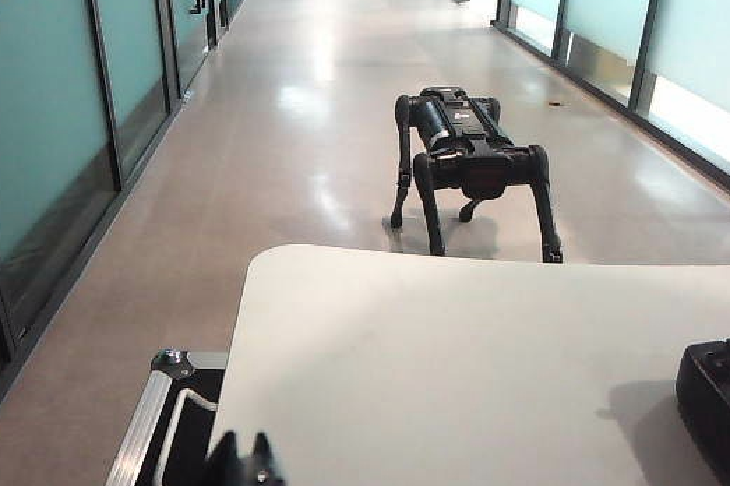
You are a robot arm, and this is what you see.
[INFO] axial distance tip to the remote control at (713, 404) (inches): 8.8
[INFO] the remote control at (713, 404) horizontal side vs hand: right
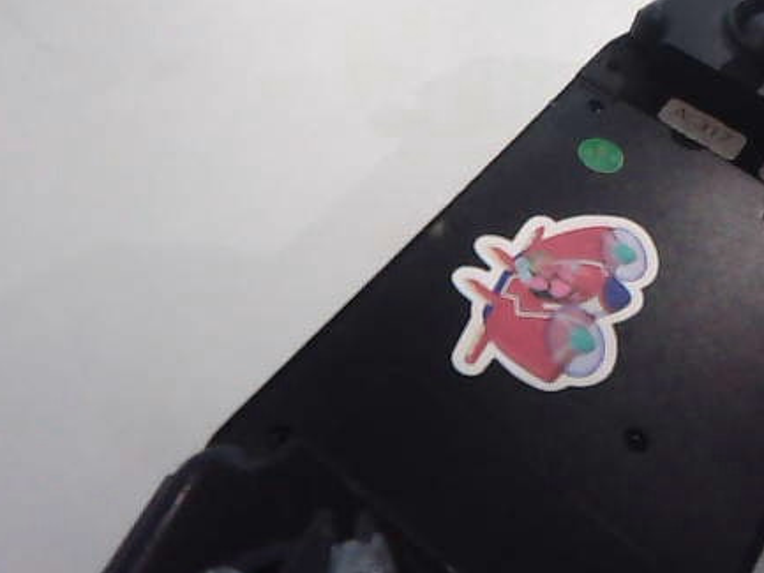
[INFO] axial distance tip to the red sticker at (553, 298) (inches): 2.5
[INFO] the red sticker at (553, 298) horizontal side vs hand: right
